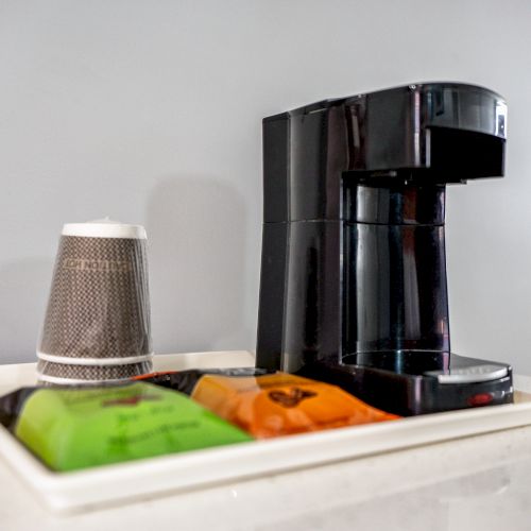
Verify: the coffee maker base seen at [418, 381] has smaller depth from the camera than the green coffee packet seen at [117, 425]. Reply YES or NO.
NO
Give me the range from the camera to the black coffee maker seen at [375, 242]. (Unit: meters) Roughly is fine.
The camera is 0.87 m from the black coffee maker seen at [375, 242].
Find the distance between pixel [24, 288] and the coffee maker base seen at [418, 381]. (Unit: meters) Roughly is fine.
Close to 0.35 m.
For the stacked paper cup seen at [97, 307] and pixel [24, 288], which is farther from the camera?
Pixel [24, 288] is the farther one.
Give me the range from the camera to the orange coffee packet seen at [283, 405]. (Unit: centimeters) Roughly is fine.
71 cm.
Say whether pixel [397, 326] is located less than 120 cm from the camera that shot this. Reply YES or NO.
YES
